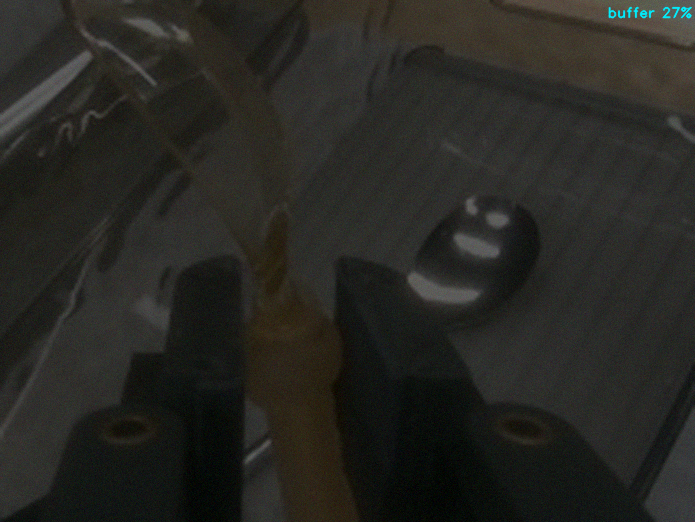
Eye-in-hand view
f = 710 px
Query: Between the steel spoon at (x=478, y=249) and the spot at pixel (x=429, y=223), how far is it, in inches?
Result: 1.6 inches
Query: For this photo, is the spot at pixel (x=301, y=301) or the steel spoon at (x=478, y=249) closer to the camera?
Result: the spot at pixel (x=301, y=301)
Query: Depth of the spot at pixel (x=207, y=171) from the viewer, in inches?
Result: 3.5 inches
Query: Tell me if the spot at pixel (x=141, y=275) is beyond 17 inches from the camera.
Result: no
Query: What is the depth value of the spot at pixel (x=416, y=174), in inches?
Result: 11.4 inches
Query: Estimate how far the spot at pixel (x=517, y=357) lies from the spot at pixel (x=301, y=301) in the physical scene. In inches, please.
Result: 6.4 inches
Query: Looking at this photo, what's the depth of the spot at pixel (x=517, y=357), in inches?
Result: 9.6 inches
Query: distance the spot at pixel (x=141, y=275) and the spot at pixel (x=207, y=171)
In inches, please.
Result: 5.8 inches
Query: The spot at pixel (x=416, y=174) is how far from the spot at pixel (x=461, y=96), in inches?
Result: 1.7 inches
